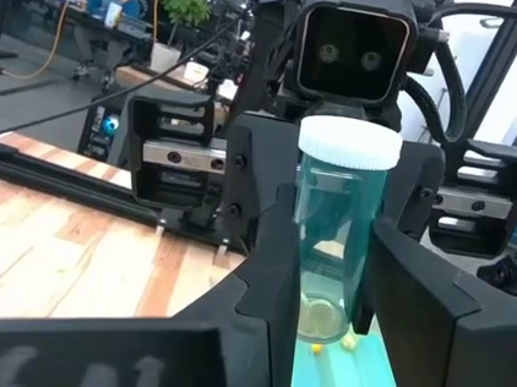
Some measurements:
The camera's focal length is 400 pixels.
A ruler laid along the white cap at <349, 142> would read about 25 mm.
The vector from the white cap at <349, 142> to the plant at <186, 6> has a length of 2146 mm.
